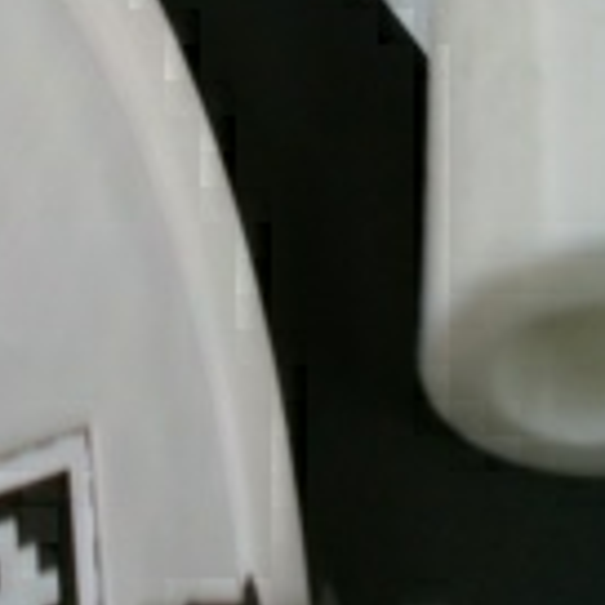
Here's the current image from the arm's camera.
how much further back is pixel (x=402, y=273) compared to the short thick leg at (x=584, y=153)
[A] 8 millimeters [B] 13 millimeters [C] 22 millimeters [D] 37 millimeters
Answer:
D
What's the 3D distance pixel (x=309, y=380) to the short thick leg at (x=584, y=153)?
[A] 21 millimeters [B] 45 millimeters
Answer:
B
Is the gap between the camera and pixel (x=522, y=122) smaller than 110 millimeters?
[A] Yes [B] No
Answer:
A
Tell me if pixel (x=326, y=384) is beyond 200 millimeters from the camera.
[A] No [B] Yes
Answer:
A
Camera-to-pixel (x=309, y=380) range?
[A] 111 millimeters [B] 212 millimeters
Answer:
A
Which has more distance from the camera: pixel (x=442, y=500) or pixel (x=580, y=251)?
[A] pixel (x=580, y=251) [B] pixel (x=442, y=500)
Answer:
B
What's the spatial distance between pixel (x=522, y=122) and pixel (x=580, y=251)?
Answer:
11 millimeters.
